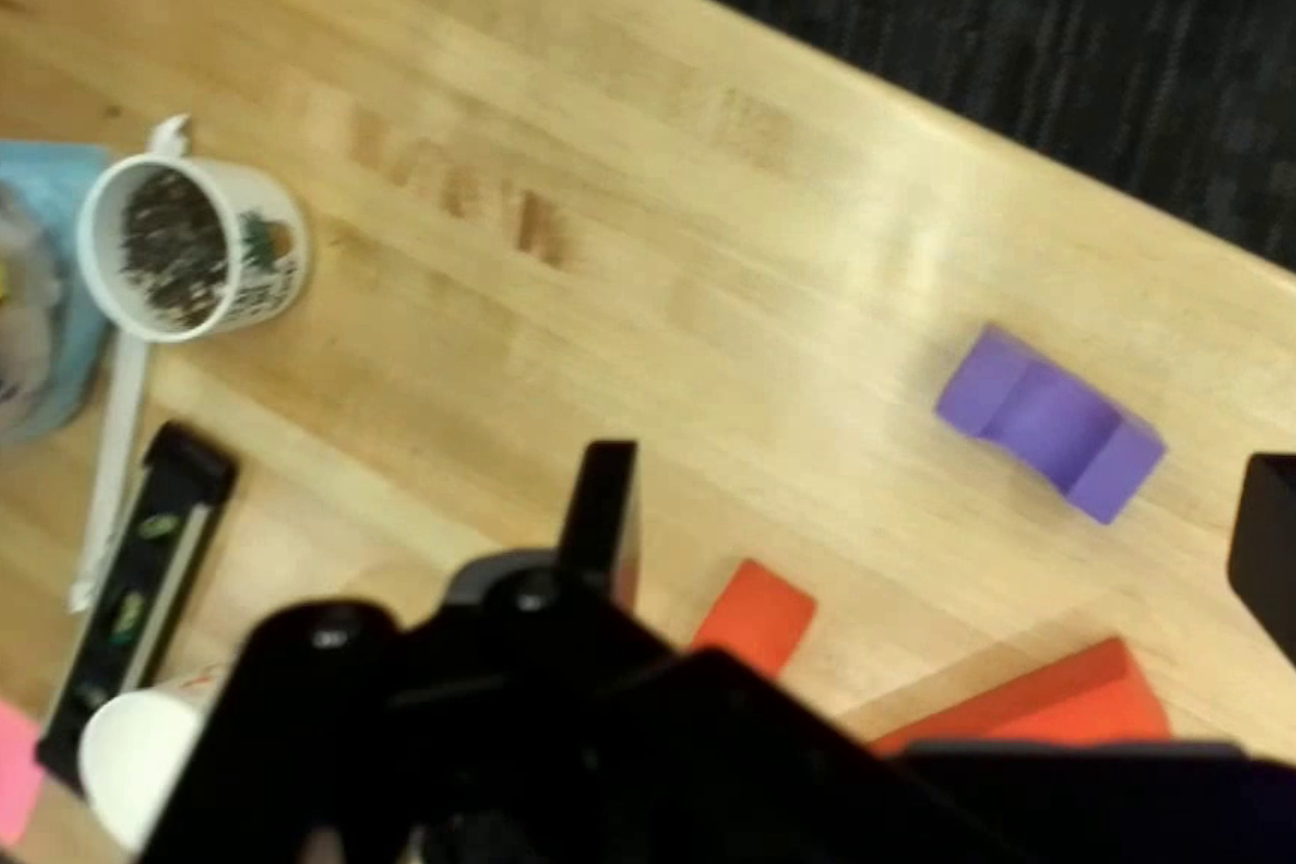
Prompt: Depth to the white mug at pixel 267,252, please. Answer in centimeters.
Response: approximately 47.2 cm

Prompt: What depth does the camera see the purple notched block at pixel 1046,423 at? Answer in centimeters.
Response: approximately 41.7 cm

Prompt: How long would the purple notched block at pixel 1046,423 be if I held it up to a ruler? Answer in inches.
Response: approximately 3.0 in

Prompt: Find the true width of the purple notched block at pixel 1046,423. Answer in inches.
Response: approximately 1.5 in

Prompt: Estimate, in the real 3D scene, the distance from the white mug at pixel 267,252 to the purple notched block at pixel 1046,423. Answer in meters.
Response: approximately 0.333 m

